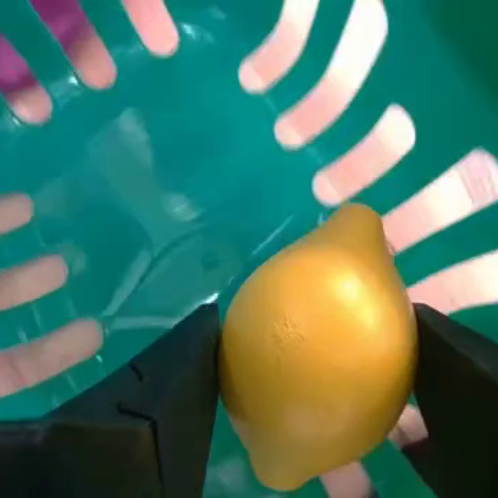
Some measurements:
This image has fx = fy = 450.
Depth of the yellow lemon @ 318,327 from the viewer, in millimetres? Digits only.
86
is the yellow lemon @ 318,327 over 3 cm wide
Yes.
